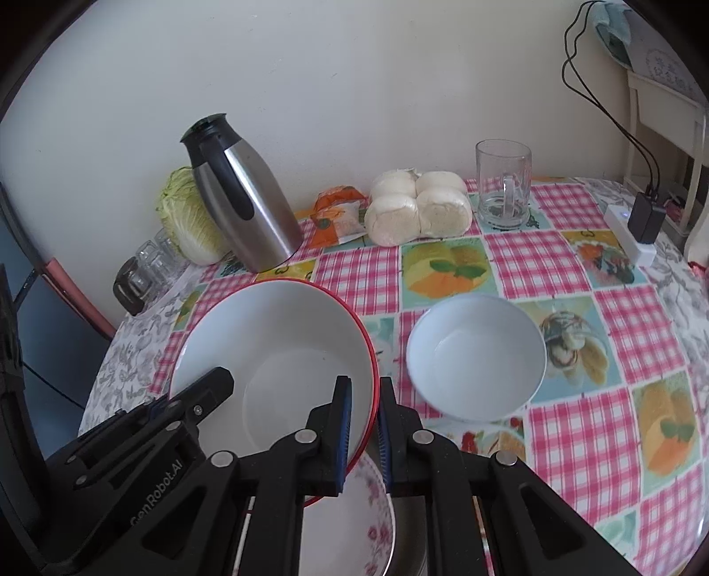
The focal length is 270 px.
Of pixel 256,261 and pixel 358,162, pixel 358,162 is higher.
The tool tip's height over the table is 12.6 cm.
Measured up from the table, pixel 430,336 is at 4.1 cm.
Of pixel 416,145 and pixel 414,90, pixel 416,145 is lower.
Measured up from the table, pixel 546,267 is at 0.0 cm.
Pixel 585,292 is 0.0 cm above the table.
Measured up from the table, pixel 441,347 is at 2.9 cm.
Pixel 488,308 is 4.6 cm above the table.
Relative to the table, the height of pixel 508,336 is 3.5 cm.
